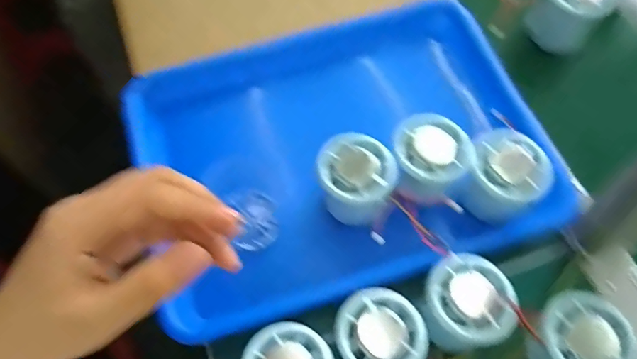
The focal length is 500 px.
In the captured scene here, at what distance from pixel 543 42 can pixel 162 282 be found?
0.445 m

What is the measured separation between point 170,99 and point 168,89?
1.0cm

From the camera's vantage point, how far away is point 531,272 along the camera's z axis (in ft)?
1.322

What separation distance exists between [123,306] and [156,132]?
27.0 cm

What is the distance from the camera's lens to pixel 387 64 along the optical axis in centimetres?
49.5

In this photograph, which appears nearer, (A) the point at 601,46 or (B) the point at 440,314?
(B) the point at 440,314

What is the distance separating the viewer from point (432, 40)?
0.487 m

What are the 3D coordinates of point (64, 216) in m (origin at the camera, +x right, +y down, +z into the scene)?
(-0.117, 0.017, 0.232)

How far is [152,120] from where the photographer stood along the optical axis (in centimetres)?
46.8

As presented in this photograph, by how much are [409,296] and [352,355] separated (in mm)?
70

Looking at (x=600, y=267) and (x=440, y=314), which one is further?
(x=600, y=267)

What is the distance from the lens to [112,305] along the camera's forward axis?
0.750ft

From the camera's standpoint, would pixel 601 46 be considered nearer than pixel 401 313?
No

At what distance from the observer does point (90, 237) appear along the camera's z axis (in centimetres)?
23.4

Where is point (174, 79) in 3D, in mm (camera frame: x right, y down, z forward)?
(-132, -92, 461)

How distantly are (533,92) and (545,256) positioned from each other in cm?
20.9

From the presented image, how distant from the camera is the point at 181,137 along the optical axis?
0.485 m

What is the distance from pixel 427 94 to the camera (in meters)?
0.497

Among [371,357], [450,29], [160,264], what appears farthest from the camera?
[450,29]

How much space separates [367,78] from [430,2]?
0.095m

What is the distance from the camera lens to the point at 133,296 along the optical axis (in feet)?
0.754

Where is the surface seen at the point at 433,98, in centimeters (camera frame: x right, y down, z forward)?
(11.4, -7.9, 49.6)

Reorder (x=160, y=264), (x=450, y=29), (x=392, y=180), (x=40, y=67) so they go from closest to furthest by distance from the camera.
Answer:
(x=160, y=264)
(x=392, y=180)
(x=450, y=29)
(x=40, y=67)
